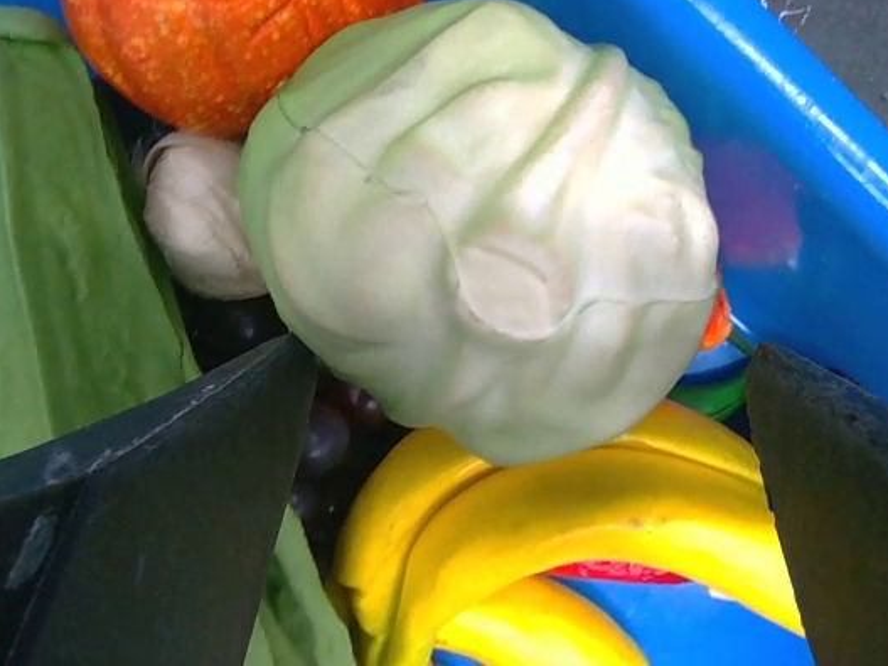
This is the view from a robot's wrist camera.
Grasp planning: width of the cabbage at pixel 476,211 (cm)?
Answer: Around 8.8 cm
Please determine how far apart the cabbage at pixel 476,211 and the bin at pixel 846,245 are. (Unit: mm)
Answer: Around 89 mm
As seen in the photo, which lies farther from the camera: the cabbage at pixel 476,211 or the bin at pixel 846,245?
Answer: The bin
